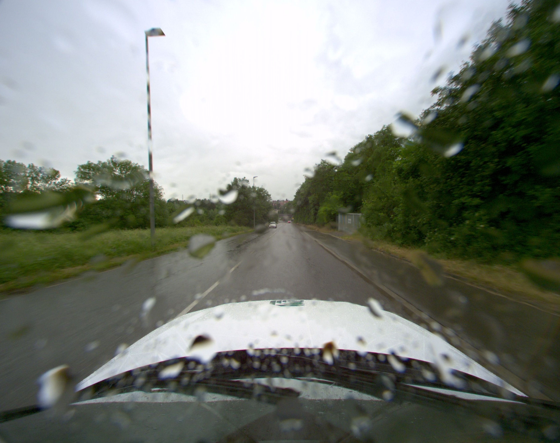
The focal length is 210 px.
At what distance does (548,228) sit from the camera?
16.3 feet

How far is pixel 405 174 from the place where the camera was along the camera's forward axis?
1027cm

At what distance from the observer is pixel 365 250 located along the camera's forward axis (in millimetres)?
10210

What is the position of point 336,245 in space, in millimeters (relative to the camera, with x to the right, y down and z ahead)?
(2890, 1389, 11581)

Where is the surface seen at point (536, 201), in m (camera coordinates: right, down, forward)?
(6.45, -0.48, 5.34)

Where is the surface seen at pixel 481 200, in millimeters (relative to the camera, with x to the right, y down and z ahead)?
(6061, -601, 6414)

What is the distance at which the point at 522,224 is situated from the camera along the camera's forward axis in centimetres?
564

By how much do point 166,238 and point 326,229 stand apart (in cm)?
2115

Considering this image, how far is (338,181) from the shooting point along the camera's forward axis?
3248cm

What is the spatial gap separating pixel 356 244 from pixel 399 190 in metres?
3.96

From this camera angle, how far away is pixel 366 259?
296 inches

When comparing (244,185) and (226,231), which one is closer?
(226,231)

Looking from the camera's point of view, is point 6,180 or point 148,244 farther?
point 6,180

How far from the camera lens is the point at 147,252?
30.6 feet

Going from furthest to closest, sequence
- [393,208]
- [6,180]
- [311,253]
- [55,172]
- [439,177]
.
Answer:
[55,172] > [6,180] > [393,208] > [311,253] > [439,177]

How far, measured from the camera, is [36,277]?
5.31 metres

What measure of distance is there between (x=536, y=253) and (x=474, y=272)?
133 centimetres

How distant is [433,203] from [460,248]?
6.04ft

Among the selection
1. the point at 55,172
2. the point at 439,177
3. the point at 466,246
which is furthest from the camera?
the point at 55,172

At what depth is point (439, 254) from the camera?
7.12m

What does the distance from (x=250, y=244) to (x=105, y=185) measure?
102ft

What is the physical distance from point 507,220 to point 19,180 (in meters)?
44.3

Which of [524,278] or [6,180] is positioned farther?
[6,180]
